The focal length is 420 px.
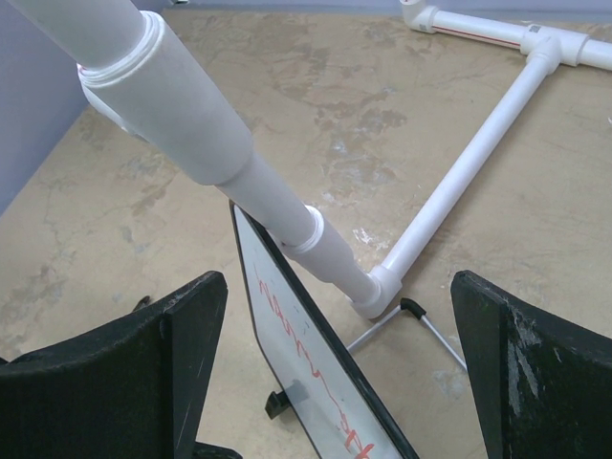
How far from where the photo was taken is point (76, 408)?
69 millimetres

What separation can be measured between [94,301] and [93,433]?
0.55m

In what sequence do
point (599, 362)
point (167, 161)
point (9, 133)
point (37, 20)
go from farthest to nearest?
point (9, 133) > point (167, 161) > point (37, 20) > point (599, 362)

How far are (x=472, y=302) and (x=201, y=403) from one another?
0.289 ft

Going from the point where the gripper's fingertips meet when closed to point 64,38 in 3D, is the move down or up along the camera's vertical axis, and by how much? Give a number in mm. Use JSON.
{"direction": "up", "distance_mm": 83}

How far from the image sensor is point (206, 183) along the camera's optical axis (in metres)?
0.18

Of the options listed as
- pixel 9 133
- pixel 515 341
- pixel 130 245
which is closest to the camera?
pixel 515 341

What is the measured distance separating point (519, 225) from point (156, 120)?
0.36 m

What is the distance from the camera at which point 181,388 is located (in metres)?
0.11

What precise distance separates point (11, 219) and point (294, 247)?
2.159ft

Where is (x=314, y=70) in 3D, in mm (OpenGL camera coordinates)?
(13, 232, -608)

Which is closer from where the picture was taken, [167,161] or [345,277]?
[345,277]

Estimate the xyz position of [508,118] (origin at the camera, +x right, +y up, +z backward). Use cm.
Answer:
(21.6, 11.9, -42.5)

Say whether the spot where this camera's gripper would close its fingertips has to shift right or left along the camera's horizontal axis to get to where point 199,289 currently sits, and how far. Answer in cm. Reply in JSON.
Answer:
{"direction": "left", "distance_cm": 4.3}

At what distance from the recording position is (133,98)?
14.0 cm

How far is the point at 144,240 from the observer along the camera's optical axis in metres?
0.58

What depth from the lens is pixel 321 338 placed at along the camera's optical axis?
198 mm

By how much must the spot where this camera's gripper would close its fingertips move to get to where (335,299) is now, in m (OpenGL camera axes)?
(0.019, -0.045, -0.283)

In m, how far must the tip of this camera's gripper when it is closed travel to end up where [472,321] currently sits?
0.05

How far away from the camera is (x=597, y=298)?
336 millimetres

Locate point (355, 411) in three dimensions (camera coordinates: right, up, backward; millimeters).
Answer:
(24, -87, -196)

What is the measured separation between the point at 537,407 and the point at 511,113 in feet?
1.37

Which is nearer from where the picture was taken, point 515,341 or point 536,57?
point 515,341

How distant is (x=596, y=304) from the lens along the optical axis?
335 mm

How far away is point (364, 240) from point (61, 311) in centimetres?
41.8

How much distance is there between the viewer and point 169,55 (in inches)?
5.45
